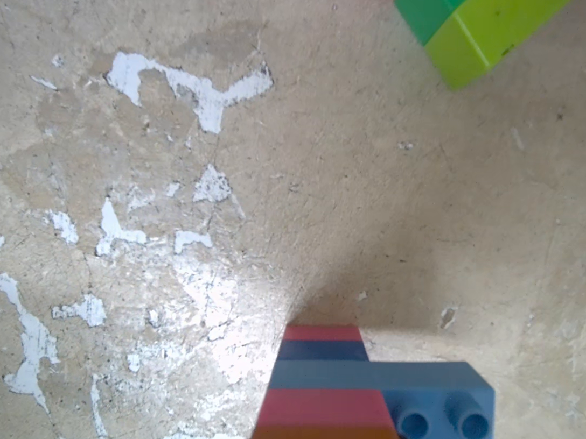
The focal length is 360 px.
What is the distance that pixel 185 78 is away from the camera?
0.481ft

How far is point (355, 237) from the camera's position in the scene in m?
0.15

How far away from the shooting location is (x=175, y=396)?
0.533 ft

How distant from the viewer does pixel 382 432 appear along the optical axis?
7.3 cm

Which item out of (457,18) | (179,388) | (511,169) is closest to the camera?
(457,18)

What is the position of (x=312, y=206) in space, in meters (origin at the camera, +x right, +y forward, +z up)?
(0.009, 0.148, 0.005)

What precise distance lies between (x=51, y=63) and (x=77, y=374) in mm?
121

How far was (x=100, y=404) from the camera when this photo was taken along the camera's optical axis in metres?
0.17

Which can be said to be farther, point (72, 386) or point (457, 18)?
point (72, 386)

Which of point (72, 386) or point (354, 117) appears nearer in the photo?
point (354, 117)

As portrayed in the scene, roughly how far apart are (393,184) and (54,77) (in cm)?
13.6

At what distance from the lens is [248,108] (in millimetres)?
146

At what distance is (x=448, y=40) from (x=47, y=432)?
225 mm

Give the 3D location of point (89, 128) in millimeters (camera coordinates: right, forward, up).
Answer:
(-79, 152, 33)

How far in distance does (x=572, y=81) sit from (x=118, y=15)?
6.79 inches

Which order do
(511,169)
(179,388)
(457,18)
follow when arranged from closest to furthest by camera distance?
(457,18)
(511,169)
(179,388)

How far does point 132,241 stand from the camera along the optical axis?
0.16 metres

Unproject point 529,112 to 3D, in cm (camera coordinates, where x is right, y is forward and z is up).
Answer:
(9.2, 13.8, 3.8)

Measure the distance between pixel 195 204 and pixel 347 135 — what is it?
0.07 metres

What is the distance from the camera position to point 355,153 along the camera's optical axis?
145 millimetres

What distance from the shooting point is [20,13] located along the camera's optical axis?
14.9 cm

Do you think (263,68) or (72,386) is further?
(72,386)

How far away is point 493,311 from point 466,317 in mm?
12
